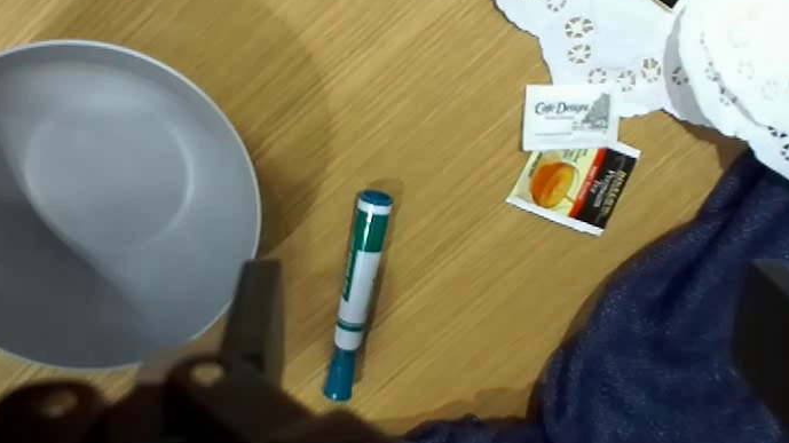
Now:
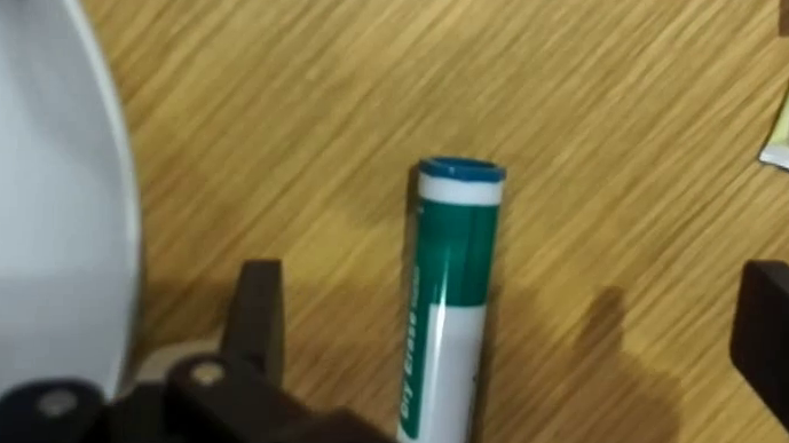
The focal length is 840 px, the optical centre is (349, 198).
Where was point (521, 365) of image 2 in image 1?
[395, 276]
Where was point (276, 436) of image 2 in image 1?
on the gripper
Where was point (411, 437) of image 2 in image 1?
[345, 300]
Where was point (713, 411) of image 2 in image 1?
[478, 304]
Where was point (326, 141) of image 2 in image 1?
[322, 179]
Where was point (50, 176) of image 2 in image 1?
[219, 190]
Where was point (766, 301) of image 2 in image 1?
on the gripper
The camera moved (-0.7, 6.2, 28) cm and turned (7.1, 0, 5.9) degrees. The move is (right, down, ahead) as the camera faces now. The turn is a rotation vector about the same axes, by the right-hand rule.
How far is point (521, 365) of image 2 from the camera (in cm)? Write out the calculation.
Match in image 1: (395, 276)
Lens distortion: small
Corrected for the turn = (395, 276) rotated by (-7.1, 0, -5.9) degrees = (409, 377)
Disparity in x = 409 - 521 = -112 px
Pixels from centre = 409 - 349 = 60 px
Depth = (focal length * move right - pixels from centre * move ahead) / disparity = (840 * (-0.7) - 60 * 28) / (-112) = (-588 - 1680) / (-112) = -2268 / (-112) = 20.2 cm
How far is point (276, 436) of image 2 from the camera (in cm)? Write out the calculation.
Match in image 1: it moves with the camera, so can't triangulate
Estimated depth: about 9.6 cm
